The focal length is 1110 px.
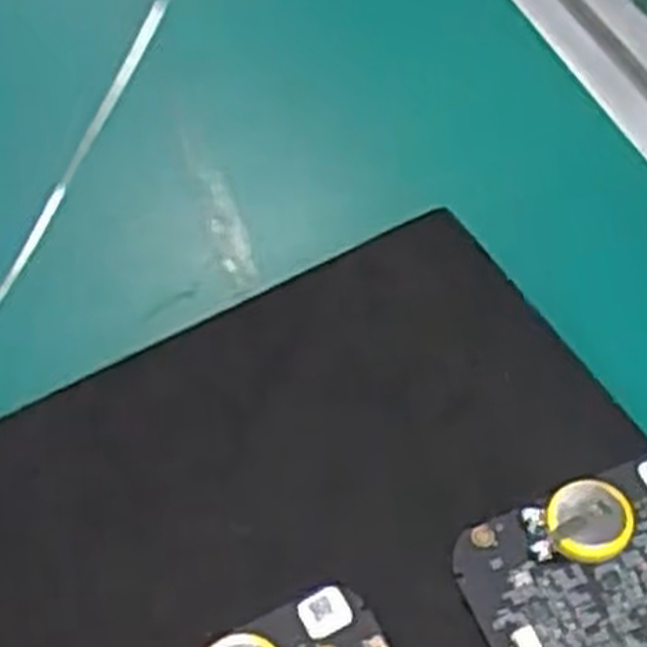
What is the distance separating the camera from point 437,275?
32.1 centimetres

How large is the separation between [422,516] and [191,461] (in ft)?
0.213

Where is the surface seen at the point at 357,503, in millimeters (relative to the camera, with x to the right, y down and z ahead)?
(9, 44, 275)

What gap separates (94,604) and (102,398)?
2.45 inches

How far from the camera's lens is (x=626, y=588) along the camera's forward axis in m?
0.247

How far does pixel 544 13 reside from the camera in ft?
1.366

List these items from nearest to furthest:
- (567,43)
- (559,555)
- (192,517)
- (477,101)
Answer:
1. (559,555)
2. (192,517)
3. (567,43)
4. (477,101)

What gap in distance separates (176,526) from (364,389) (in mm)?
59

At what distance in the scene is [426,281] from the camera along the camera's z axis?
321 millimetres

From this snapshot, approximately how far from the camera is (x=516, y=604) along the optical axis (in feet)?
0.817

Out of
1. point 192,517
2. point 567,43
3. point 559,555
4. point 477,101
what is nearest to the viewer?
point 559,555

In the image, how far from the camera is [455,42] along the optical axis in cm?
58.3

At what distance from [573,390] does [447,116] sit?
38.9cm

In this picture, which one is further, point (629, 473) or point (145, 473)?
point (145, 473)

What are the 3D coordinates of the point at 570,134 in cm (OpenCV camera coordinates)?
(10.4, -8.0, 45.7)

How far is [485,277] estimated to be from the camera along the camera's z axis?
313 mm

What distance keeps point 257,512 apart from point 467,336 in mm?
73

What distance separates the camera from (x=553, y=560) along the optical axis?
0.834ft

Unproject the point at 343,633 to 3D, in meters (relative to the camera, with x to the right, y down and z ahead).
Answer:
(0.005, 0.070, 0.253)

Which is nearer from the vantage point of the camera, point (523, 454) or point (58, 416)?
point (523, 454)

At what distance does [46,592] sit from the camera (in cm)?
27.8

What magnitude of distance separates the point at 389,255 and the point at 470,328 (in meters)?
0.042

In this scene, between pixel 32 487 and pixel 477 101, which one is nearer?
pixel 32 487
